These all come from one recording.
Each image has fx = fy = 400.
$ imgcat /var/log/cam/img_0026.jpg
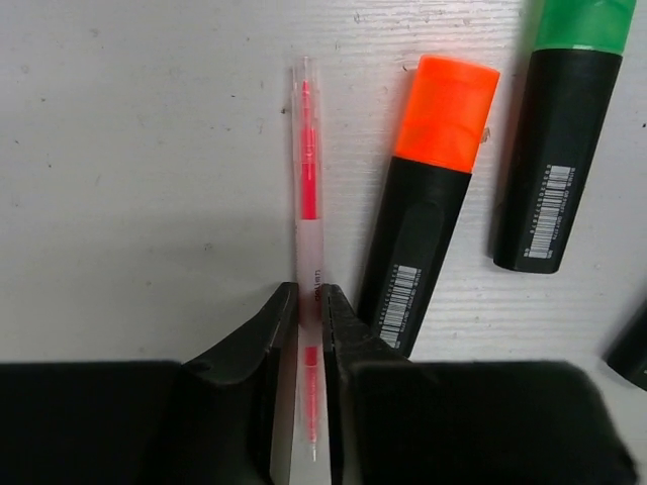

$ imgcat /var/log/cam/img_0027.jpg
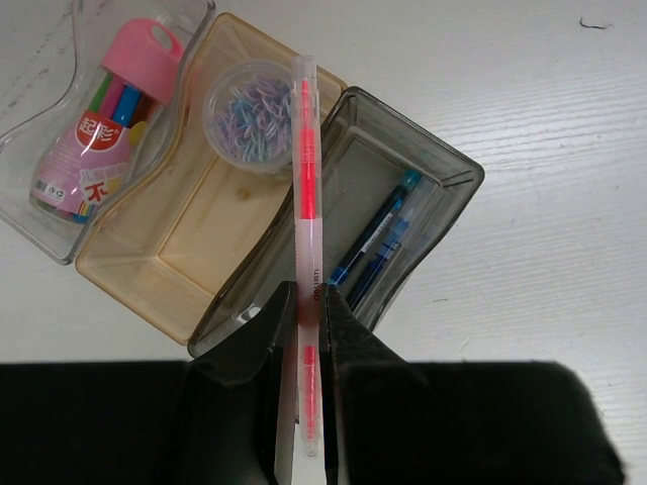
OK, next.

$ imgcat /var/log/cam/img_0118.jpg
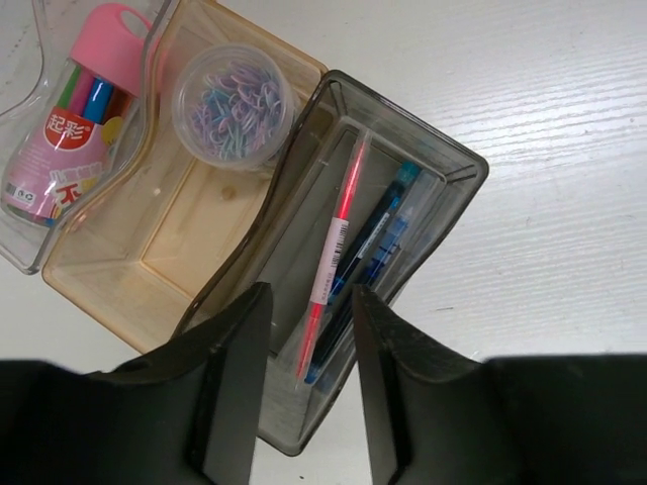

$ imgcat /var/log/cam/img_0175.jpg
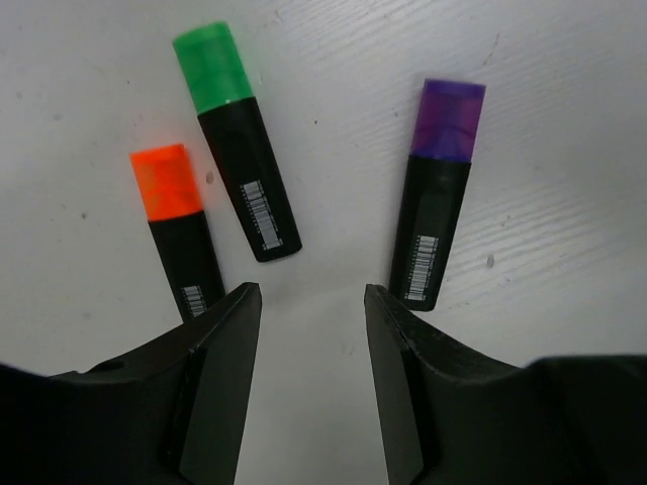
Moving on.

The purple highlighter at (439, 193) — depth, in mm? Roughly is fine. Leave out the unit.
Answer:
174
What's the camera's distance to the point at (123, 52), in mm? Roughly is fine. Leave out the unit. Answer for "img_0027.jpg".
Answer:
226
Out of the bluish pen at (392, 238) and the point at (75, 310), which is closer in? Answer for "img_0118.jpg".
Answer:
bluish pen at (392, 238)
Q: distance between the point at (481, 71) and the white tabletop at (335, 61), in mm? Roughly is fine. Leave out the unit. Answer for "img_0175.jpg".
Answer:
65
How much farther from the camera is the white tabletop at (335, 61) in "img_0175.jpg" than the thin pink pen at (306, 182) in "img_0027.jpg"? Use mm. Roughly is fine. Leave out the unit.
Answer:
45
